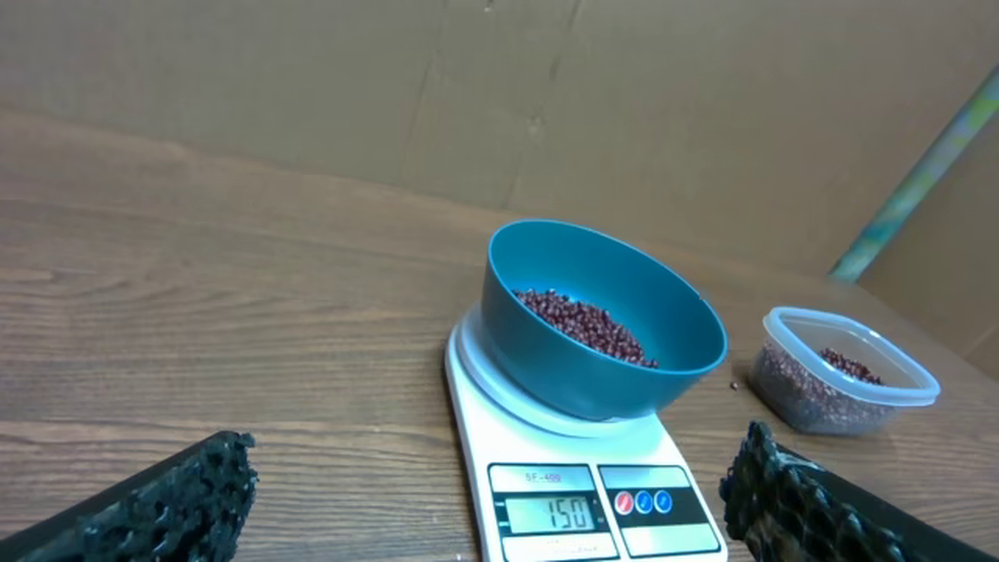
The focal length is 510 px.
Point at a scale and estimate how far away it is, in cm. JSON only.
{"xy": [584, 486], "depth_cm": 29.7}
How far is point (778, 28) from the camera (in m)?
0.647
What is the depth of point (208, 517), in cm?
8.3
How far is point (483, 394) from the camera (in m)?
0.328
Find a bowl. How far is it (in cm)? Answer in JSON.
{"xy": [550, 255], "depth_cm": 40.7}
